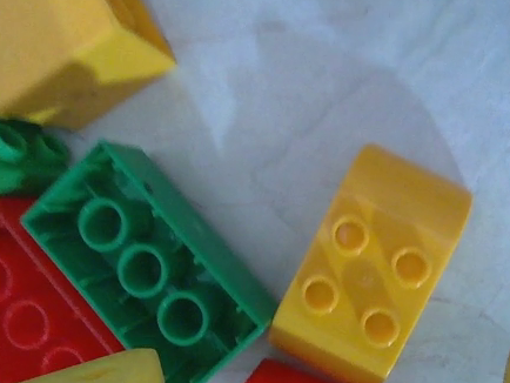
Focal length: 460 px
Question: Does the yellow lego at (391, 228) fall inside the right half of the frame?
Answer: yes

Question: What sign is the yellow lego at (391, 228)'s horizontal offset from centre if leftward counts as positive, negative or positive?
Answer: negative

